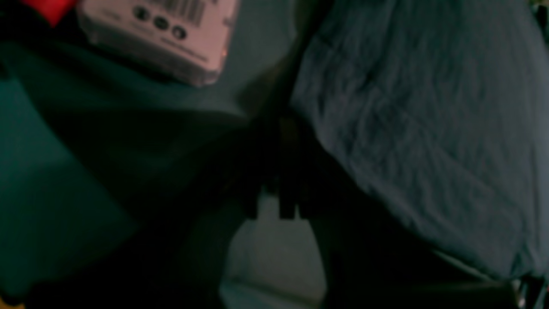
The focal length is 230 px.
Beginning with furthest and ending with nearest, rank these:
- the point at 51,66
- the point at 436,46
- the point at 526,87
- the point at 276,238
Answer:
the point at 526,87
the point at 436,46
the point at 276,238
the point at 51,66

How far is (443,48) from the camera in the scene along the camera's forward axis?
18.7cm

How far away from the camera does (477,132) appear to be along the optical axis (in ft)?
0.681

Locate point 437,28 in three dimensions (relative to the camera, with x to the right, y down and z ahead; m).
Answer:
(0.126, -0.102, 0.184)

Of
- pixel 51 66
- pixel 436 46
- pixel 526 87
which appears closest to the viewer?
pixel 51 66

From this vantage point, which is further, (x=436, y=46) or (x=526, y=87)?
(x=526, y=87)

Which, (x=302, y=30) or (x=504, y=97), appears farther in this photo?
(x=504, y=97)

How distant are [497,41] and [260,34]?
267 mm

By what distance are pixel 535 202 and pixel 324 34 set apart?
1.068 feet

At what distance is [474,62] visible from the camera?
0.209 metres

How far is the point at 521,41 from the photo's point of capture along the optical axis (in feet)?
0.859

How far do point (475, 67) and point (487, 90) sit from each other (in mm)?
30

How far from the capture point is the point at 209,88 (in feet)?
0.331

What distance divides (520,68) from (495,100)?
8.3cm

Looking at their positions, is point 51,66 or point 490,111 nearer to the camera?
point 51,66

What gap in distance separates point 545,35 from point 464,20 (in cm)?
21.7

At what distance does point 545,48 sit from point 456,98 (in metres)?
0.251

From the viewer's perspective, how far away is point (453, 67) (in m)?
0.193

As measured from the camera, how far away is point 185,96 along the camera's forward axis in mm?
96

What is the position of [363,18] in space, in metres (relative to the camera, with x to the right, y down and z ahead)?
(0.053, -0.086, 0.145)

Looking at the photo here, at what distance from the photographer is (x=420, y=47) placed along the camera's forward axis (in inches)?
6.79

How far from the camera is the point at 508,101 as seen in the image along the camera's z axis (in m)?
0.240

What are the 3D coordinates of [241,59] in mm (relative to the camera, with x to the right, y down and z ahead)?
(-17, -45, 108)
